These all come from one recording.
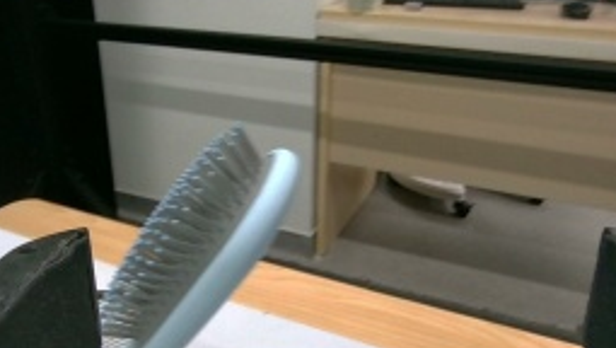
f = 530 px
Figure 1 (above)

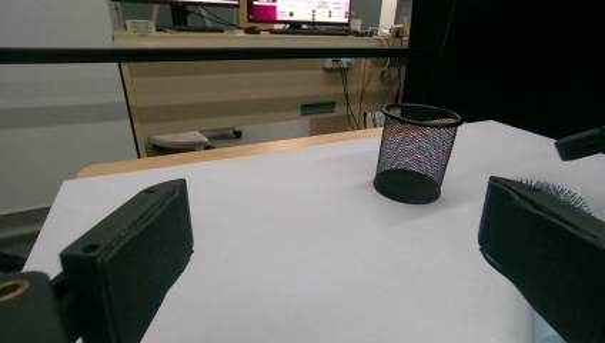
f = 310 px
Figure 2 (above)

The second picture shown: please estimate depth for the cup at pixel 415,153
1.1 ft
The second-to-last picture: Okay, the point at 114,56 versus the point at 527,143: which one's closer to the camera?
The point at 527,143
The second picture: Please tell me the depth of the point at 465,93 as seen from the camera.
4.4 ft
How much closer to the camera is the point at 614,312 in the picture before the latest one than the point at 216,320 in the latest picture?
0.4 ft
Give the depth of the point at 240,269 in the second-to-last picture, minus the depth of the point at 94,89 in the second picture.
-3.2 ft
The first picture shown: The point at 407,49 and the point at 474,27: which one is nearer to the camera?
The point at 407,49
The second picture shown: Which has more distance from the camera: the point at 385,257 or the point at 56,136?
The point at 56,136
